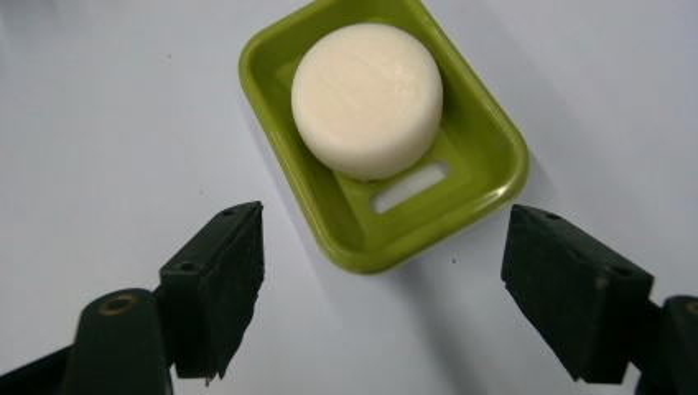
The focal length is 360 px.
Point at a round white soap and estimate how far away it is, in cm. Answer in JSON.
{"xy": [367, 91], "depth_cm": 14.5}
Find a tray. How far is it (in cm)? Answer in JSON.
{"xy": [344, 231], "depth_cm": 15.8}
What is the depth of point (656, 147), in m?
0.165
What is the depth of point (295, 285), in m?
0.176
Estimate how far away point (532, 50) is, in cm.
18.6
